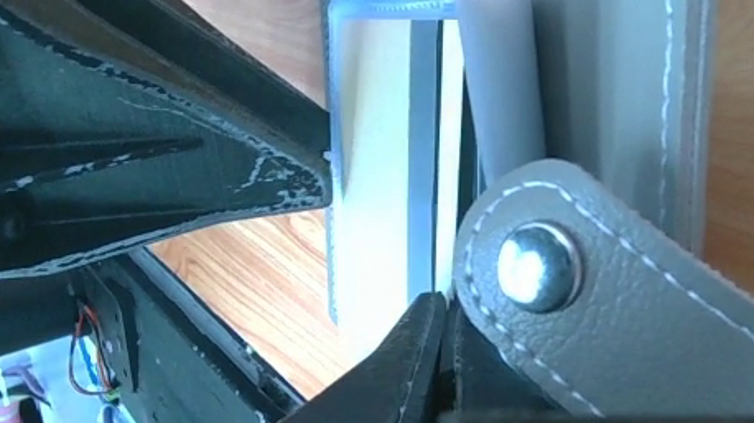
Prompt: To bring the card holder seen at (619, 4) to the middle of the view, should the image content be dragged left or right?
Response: Left.

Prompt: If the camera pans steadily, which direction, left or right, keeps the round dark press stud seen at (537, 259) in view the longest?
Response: Right.

